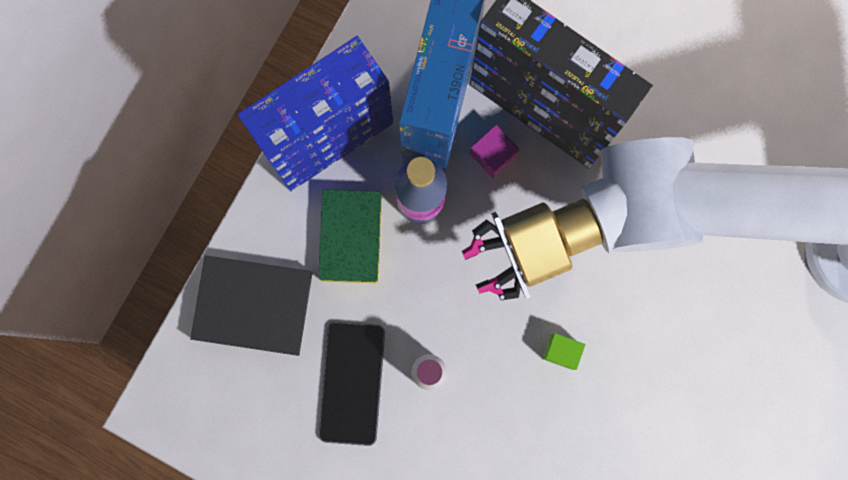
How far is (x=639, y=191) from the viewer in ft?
4.44

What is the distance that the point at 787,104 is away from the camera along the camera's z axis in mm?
1576

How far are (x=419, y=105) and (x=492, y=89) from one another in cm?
24.2

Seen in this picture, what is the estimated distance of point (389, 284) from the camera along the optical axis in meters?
1.55

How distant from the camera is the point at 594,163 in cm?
156.7

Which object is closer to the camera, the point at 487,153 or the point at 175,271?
the point at 487,153

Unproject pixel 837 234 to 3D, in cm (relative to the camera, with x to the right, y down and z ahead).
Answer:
(43.1, -0.6, 128.7)

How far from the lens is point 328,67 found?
4.403ft

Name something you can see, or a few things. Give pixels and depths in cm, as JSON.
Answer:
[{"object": "cube", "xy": [494, 151], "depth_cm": 152.4}, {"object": "block", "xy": [564, 351], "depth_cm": 149.5}]

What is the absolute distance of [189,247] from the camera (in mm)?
2479

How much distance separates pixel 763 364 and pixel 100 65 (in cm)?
96.3

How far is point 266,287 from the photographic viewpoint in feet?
4.99

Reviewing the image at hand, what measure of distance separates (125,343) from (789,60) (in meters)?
1.45

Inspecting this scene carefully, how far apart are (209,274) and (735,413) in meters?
0.67

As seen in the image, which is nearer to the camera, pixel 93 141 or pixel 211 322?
pixel 211 322

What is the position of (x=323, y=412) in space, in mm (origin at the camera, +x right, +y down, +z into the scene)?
(-124, 213, 1524)

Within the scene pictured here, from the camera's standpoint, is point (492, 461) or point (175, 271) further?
point (175, 271)

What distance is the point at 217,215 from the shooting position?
97.87 inches
